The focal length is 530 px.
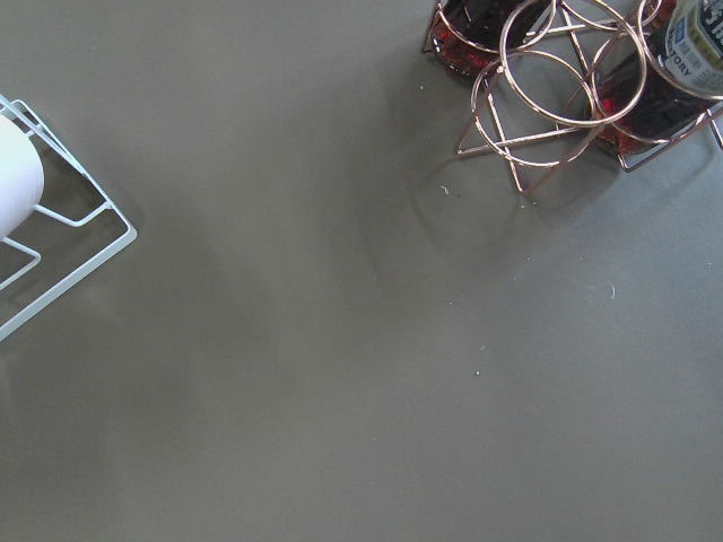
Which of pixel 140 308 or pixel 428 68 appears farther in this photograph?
pixel 428 68

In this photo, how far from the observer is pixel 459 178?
404 millimetres

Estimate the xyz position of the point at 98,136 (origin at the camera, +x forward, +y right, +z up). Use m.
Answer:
(0.387, -0.194, 0.102)

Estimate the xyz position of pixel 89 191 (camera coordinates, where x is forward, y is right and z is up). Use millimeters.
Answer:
(377, -196, 59)

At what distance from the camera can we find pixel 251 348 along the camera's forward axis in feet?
1.20

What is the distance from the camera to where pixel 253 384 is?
1.183 feet

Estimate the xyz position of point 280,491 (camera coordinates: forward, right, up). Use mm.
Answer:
(348, -54, -144)

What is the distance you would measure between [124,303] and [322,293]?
5.39 inches

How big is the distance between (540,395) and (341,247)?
17.8cm

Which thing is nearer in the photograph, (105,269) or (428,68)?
(105,269)

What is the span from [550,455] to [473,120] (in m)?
0.24

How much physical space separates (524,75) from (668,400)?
274 millimetres

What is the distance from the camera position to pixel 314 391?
363 millimetres

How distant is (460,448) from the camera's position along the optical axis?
1.192 feet

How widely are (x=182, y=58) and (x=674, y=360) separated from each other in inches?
17.21

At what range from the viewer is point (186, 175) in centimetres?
38.7

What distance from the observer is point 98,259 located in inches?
14.25

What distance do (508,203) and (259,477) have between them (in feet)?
0.88

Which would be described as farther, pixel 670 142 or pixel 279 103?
pixel 279 103

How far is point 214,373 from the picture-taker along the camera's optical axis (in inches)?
14.17

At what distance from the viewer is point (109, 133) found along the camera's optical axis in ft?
1.27
